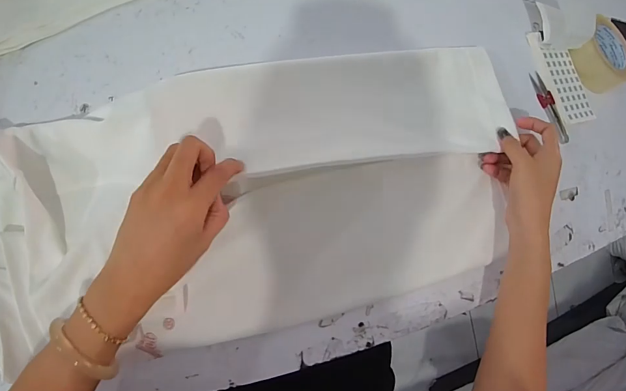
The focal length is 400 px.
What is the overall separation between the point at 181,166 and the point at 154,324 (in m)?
0.154

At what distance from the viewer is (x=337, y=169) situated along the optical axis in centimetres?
39.2

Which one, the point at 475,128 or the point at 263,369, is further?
the point at 475,128

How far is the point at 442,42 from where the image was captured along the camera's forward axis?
17.92 inches

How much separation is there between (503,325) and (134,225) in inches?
13.48

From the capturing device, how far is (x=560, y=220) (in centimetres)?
45.2

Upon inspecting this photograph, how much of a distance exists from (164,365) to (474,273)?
1.134 ft

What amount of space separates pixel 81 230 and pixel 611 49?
766mm

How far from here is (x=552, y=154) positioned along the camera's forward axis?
0.372 metres

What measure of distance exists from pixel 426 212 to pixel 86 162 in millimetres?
351

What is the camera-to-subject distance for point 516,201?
0.366m

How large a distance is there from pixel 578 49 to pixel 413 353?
1020mm

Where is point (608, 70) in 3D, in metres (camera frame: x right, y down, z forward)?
(0.430, -0.191, 0.445)

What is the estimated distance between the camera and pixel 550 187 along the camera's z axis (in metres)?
0.358

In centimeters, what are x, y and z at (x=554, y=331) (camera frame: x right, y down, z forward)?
(88.4, 47.1, 119.7)

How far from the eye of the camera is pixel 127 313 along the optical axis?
0.266 m

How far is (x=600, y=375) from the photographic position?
0.882 meters

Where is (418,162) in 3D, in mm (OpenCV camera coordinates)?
(111, -35, 411)

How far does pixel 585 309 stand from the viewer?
123.5cm
